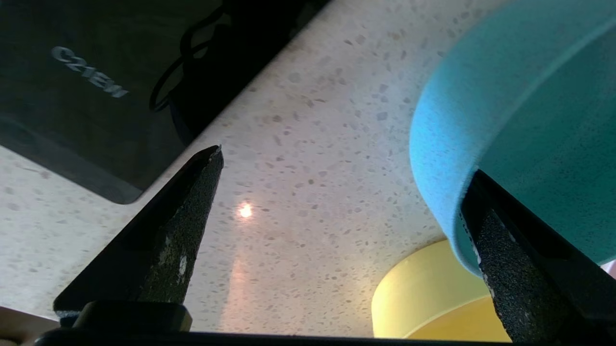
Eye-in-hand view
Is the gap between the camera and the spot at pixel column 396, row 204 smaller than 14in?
yes

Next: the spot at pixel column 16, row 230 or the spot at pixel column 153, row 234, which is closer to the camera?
Should be the spot at pixel column 153, row 234.

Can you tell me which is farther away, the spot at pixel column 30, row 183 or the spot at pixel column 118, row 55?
Farther: the spot at pixel column 30, row 183

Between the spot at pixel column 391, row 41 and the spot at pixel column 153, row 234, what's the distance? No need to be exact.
roughly 4in

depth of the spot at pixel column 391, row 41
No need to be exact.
It's about 4in away.

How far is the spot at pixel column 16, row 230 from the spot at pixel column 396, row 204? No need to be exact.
7in or so.

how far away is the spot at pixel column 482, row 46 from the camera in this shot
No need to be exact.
Around 4in.

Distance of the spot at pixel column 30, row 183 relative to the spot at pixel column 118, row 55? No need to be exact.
I'd say 3in.

